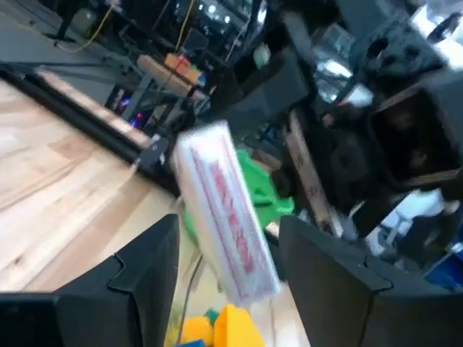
**Question:** Find the gripper displacement, left-right and up-down in the camera view, that aligns it with the pack at pixel (224, 221). Answer in centimeters.
**Answer:** Left by 0.3 cm / up by 0.1 cm.

**Question:** Report the distance the pack at pixel (224, 221) lies ahead of the fingertips along the gripper's heading. Answer in centimeters.
**Answer:** 0.6 cm.

